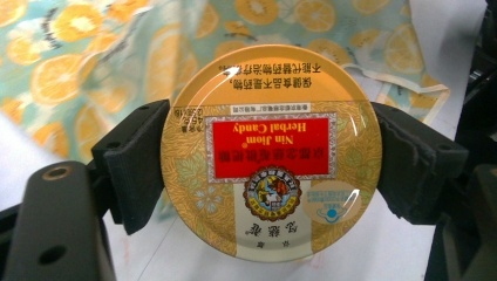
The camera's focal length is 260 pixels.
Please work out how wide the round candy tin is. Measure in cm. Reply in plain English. 6.4cm
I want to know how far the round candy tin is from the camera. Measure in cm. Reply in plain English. I'd say 7.2cm.
